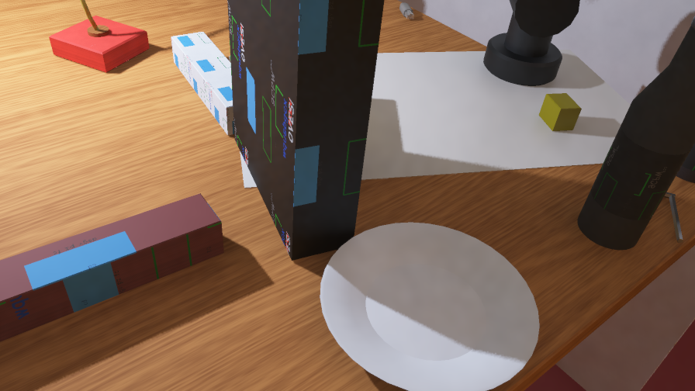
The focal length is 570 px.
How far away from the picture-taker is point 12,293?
406 millimetres

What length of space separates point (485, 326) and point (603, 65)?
2.486 ft

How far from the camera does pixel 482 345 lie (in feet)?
1.467

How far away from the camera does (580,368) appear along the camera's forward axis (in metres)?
1.345

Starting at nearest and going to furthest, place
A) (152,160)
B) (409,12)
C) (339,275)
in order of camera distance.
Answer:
(339,275), (152,160), (409,12)

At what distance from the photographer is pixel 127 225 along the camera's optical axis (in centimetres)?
46.8

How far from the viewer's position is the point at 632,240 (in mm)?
548

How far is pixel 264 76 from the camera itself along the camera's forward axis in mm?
469

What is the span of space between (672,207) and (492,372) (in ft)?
1.078

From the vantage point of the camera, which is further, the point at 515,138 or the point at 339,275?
the point at 515,138

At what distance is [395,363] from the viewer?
42.2cm

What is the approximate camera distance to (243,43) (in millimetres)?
510

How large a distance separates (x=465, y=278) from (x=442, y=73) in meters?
0.394

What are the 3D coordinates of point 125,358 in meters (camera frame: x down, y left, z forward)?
(0.120, 0.164, 0.418)

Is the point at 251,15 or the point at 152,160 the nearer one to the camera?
the point at 251,15

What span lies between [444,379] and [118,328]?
251 mm

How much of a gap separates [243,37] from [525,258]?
0.330 meters

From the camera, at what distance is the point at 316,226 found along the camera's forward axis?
490 millimetres

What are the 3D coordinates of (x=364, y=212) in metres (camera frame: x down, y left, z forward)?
(0.017, -0.017, 0.566)

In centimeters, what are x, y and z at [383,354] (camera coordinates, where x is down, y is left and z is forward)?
(12.0, -2.7, 42.7)

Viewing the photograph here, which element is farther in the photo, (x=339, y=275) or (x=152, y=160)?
(x=152, y=160)

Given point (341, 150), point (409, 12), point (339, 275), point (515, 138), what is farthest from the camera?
point (409, 12)

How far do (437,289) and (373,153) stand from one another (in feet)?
0.670
